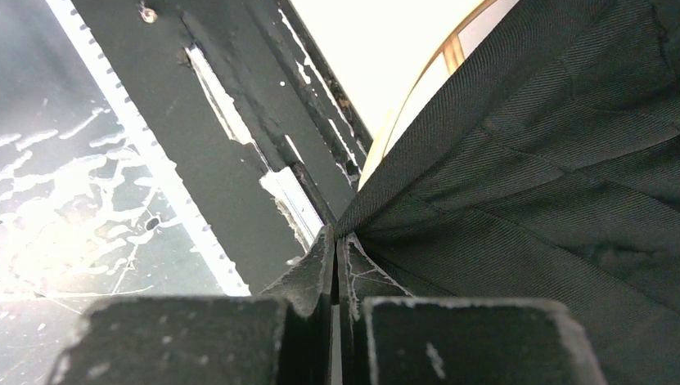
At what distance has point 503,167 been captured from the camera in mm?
172

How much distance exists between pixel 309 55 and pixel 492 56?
0.120 m

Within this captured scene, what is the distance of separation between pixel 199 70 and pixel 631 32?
23.3 centimetres

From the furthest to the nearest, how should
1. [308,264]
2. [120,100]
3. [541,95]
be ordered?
[120,100], [541,95], [308,264]

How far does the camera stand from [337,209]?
23.4 cm

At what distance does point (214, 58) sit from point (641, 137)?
24.1 cm

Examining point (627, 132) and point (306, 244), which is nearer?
point (627, 132)

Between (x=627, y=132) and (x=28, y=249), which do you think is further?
(x=28, y=249)

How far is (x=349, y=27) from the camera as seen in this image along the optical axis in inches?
9.13

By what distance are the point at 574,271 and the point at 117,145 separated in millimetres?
276

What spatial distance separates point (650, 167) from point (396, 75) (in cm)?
14.4

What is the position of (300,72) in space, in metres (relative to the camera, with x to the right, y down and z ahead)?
(-0.026, -0.079, 0.232)

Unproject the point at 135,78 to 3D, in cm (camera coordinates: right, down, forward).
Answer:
(-13.2, -7.4, 22.7)

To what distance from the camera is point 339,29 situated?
23.2 centimetres

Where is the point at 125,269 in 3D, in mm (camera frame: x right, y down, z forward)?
(-141, 50, 230)

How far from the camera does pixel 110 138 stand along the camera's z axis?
0.228 meters

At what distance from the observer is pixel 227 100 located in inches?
9.01

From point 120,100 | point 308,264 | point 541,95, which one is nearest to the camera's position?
point 308,264

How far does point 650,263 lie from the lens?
0.174 meters

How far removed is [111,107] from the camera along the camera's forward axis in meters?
0.227

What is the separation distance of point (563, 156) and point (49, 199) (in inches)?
12.00

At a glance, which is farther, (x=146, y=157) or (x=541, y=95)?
(x=146, y=157)

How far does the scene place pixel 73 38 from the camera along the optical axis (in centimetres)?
22.6
